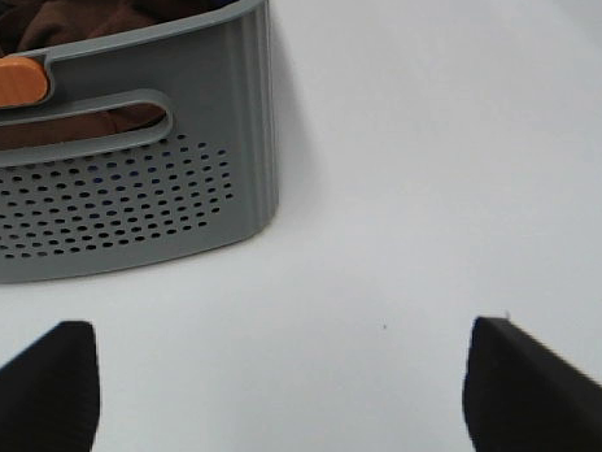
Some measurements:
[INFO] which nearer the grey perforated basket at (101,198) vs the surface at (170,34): The surface at (170,34).
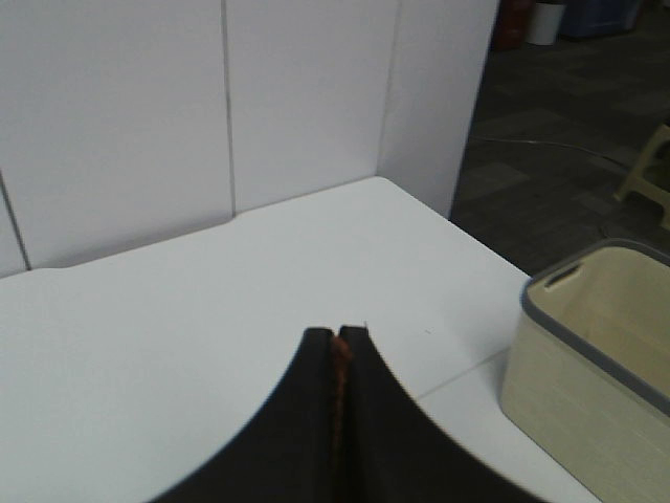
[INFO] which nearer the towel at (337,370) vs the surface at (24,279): The towel at (337,370).
